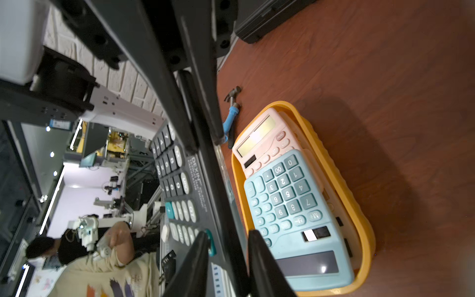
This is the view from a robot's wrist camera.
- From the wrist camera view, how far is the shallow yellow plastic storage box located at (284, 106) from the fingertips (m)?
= 0.218
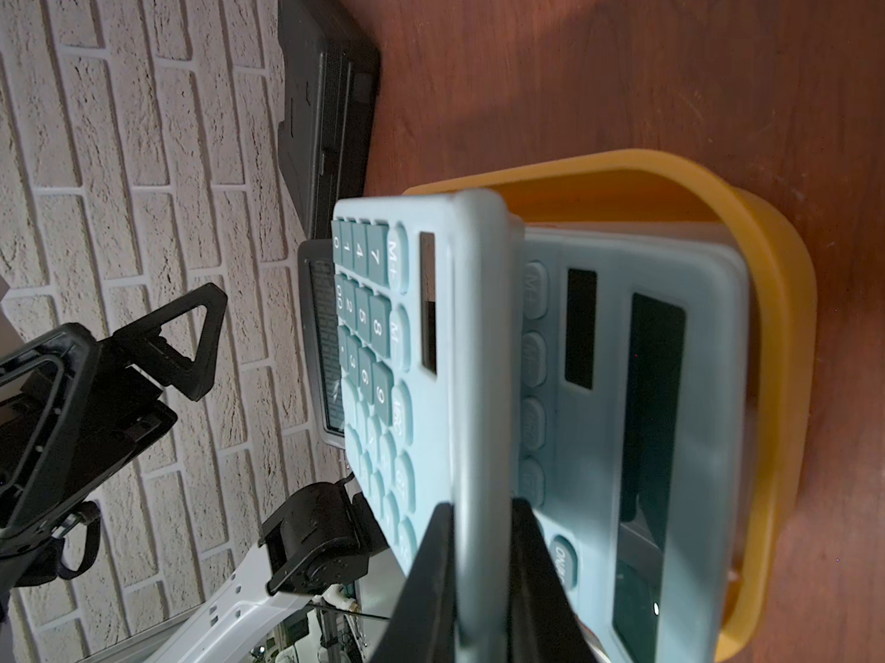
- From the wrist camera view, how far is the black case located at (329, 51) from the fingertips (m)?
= 0.415
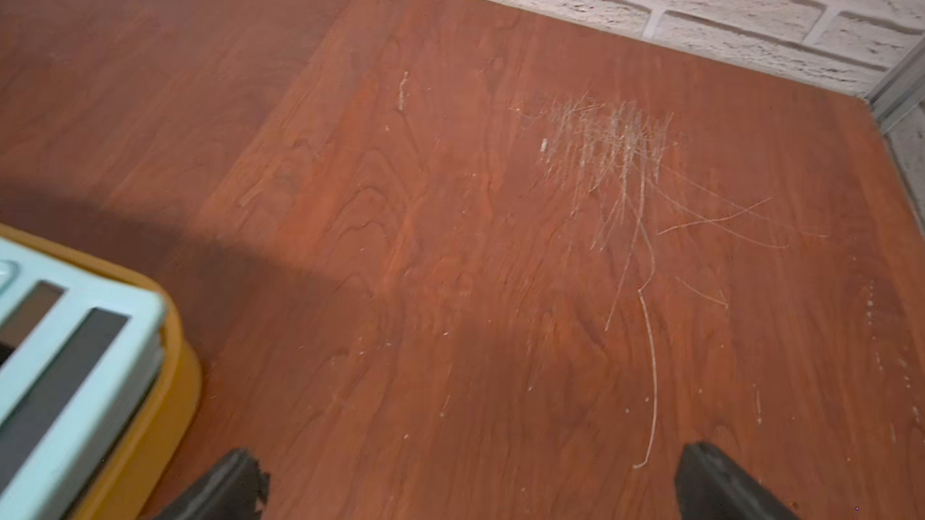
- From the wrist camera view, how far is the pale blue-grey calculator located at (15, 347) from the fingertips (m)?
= 0.197
